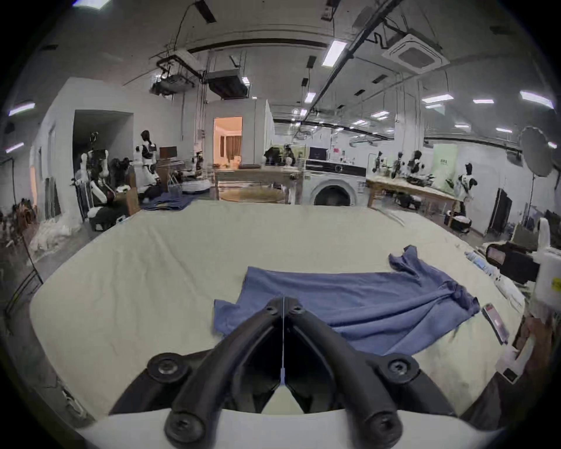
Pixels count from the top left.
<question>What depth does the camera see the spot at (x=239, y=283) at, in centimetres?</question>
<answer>36.5 cm</answer>
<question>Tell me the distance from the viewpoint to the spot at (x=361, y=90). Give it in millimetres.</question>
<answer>5866 mm</answer>
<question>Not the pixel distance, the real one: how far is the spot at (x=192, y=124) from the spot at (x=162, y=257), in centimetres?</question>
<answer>608.4 cm</answer>
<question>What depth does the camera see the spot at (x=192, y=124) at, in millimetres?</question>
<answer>4533 mm</answer>
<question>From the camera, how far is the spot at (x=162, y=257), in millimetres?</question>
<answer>413 mm</answer>
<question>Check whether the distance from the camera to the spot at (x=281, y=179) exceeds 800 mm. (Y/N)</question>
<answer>Y</answer>
